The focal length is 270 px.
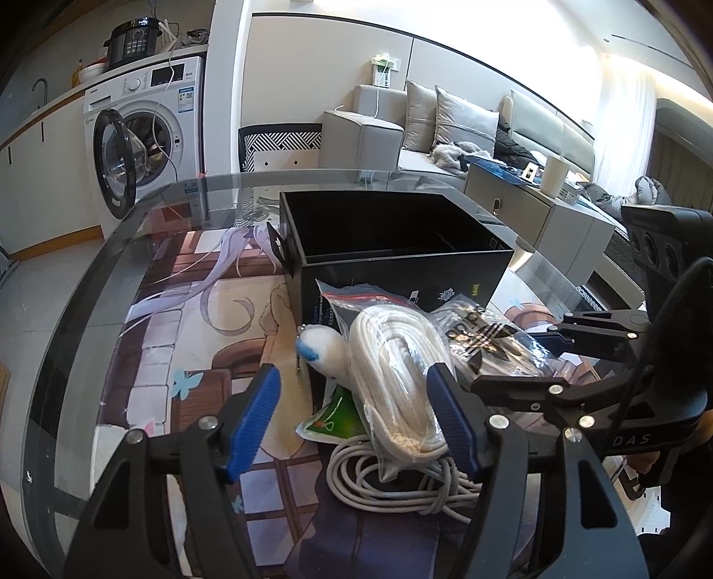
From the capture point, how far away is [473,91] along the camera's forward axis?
58.15 inches

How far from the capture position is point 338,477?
0.121 m

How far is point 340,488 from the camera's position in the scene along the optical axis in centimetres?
11.6

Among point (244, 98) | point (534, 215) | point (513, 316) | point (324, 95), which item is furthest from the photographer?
point (324, 95)

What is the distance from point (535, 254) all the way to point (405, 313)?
1.255 ft

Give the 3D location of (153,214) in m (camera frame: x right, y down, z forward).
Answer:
(-0.324, -0.130, 0.338)

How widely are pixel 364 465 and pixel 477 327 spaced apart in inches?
4.40

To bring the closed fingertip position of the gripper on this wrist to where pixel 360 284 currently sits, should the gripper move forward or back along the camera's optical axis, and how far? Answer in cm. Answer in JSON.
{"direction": "forward", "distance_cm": 3.6}

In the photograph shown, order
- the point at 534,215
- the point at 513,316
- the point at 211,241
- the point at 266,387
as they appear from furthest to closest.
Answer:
the point at 534,215 → the point at 211,241 → the point at 513,316 → the point at 266,387

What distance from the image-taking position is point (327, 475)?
0.120 meters

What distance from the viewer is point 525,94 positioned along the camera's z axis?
5.027 feet

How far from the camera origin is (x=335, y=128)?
1.204 m

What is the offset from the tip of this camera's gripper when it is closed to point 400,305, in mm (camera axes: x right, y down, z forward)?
(26, -29, 24)

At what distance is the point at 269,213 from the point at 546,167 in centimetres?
83.9

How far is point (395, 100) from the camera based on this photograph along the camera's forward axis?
4.481 ft

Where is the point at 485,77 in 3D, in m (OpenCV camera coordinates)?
(0.991, -1.664, 1.404)

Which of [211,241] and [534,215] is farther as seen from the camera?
[534,215]

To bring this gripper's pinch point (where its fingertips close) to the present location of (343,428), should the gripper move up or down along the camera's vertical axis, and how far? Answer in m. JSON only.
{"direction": "down", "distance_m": 0.037}

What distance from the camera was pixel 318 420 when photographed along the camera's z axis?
14.0cm

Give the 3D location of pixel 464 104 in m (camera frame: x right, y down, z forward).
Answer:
(0.635, -1.113, 1.213)

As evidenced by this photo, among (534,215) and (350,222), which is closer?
(350,222)

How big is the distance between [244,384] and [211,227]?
23.9 centimetres

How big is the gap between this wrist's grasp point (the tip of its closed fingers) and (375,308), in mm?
33

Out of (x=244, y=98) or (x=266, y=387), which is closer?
(x=266, y=387)

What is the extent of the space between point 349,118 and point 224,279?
1108mm

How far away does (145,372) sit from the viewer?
0.152 m

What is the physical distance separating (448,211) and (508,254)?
9.4 cm
